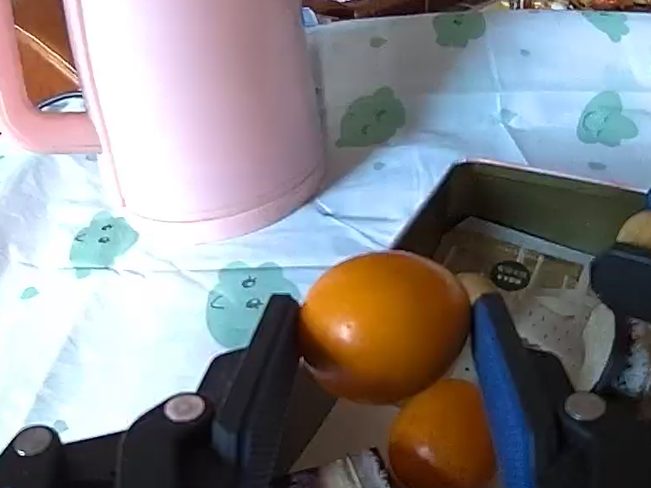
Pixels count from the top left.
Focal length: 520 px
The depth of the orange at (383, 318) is ten centimetres.
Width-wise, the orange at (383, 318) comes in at four centimetres.
